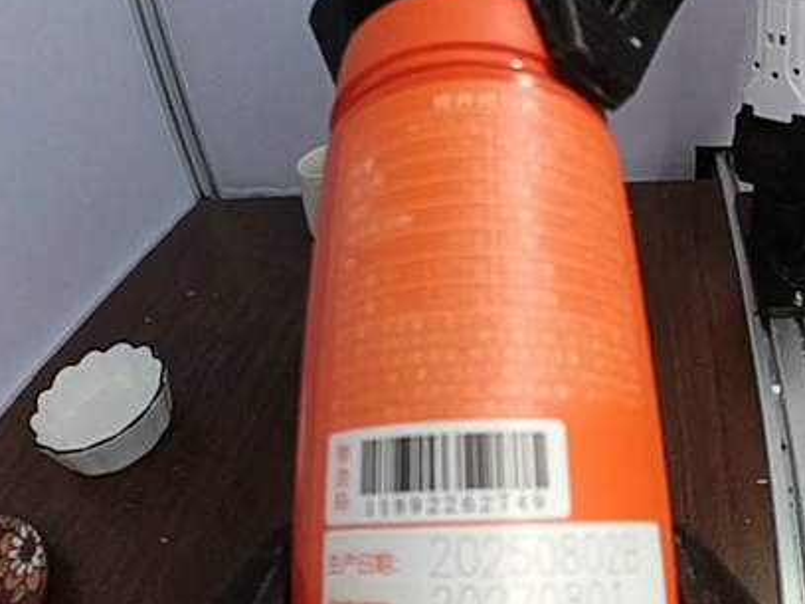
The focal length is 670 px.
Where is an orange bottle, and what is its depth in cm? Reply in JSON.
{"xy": [483, 529], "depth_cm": 6.4}
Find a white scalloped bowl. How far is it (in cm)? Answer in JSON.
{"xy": [105, 410], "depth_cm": 52.5}
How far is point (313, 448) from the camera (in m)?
0.077
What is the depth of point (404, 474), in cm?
6.8
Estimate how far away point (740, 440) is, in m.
0.420
